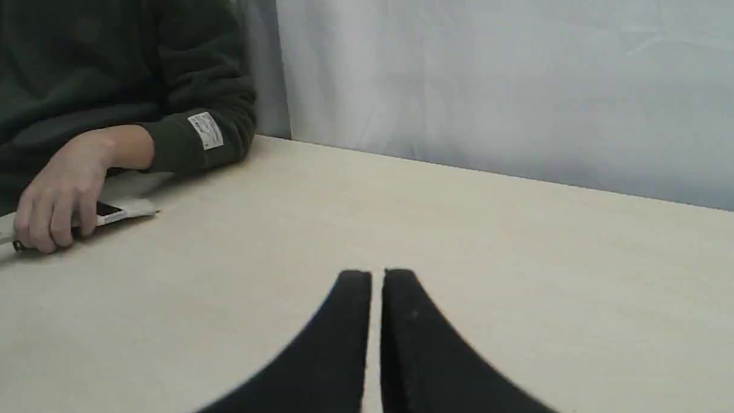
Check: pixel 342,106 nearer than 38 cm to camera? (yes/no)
no

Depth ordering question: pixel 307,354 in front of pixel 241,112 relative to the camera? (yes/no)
yes

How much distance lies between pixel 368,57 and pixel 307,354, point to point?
76.4 cm

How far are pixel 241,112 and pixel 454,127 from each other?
32.4 cm

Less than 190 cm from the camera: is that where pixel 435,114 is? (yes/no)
yes

